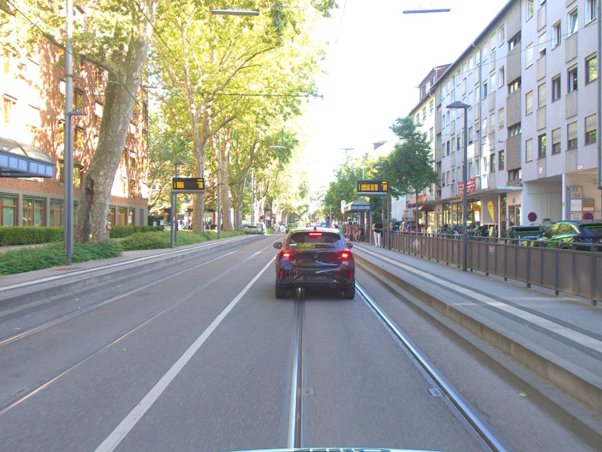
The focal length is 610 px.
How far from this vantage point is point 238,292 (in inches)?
539

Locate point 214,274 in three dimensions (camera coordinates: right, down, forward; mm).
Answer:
(-2657, 1413, 18791)

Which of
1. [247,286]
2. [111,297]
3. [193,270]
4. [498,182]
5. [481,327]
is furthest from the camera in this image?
[498,182]

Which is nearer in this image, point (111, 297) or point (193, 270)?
point (111, 297)

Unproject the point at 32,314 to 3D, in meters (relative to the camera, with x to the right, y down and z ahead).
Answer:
(-4.53, 1.43, 10.36)

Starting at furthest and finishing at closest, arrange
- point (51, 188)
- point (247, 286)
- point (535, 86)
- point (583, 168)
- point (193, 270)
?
point (51, 188) > point (535, 86) > point (583, 168) > point (193, 270) > point (247, 286)

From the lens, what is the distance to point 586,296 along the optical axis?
33.8ft

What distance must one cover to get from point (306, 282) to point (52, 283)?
5132 millimetres

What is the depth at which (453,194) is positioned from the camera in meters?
55.6

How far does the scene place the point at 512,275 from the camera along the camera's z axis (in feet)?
44.7

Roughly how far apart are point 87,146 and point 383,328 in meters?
49.2

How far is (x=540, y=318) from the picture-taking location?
308 inches

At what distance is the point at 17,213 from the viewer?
40832 mm

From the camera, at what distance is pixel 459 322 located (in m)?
8.73

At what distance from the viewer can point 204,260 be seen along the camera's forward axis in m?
25.9

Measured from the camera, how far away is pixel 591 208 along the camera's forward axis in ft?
103

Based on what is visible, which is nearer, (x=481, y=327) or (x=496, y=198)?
(x=481, y=327)

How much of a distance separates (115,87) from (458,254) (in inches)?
566

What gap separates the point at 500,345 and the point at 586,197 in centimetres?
2788

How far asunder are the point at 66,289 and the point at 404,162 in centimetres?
4315

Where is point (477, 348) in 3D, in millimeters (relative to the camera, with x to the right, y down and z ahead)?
(2103, 1390, 7212)

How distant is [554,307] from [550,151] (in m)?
27.3

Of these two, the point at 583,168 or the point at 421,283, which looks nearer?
the point at 421,283
